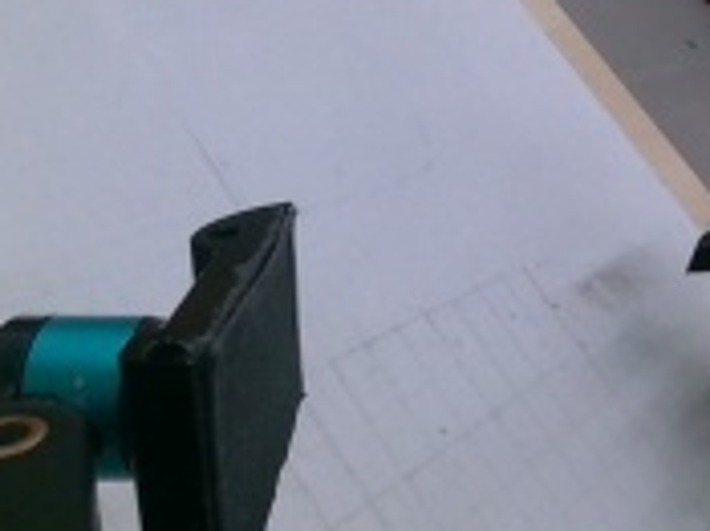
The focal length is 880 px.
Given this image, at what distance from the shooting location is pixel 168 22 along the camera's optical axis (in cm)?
37.2

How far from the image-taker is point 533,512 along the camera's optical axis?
1.092 ft

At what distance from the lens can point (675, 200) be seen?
55.9 cm

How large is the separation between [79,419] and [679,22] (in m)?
3.204

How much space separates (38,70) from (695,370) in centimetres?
34.6

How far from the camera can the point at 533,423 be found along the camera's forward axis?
36.1 centimetres

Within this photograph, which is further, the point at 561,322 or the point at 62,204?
the point at 561,322

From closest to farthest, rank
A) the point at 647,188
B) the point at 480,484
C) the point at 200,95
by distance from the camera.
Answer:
1. the point at 480,484
2. the point at 200,95
3. the point at 647,188

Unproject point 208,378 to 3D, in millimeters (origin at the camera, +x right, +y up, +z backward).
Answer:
(-12, -9, -74)

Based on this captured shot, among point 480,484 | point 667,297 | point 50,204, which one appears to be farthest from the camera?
point 667,297

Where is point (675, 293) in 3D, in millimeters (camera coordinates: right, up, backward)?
(184, -16, -491)

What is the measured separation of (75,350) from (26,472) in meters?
0.018

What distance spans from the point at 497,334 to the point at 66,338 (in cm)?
31.0

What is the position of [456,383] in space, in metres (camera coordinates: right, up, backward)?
(0.041, -0.046, -0.349)

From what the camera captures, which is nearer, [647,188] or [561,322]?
[561,322]

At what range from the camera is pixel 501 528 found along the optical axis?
31.9 cm

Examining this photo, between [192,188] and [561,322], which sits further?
[561,322]

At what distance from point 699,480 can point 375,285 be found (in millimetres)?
186

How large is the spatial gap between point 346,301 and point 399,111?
134 mm

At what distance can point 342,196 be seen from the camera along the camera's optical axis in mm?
374

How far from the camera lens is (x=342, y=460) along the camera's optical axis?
0.975 feet

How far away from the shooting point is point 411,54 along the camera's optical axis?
472 millimetres

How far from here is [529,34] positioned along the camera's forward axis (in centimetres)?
57.2
